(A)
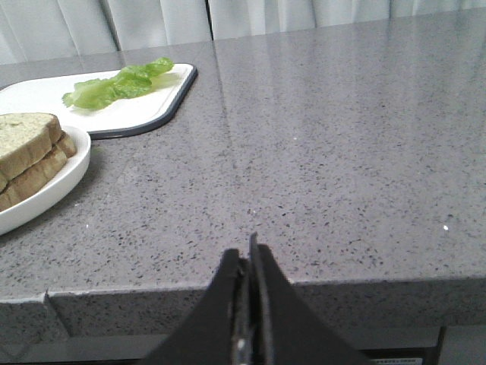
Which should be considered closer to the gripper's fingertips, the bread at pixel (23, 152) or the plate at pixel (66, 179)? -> The plate
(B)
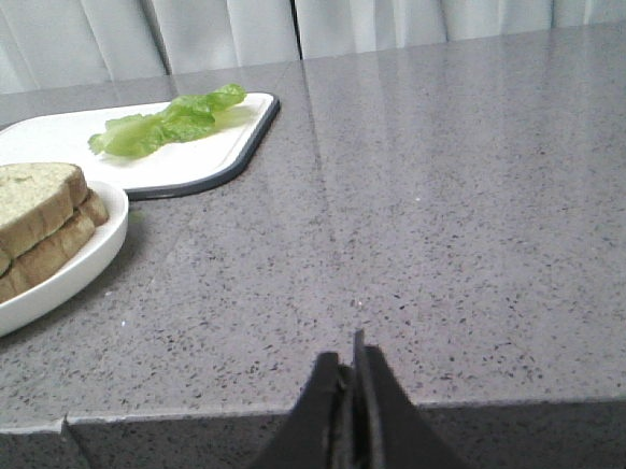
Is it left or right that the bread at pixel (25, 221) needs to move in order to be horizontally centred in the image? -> Right
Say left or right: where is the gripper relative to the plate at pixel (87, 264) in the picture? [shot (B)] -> Right
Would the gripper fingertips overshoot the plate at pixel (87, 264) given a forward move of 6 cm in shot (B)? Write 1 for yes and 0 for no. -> 0
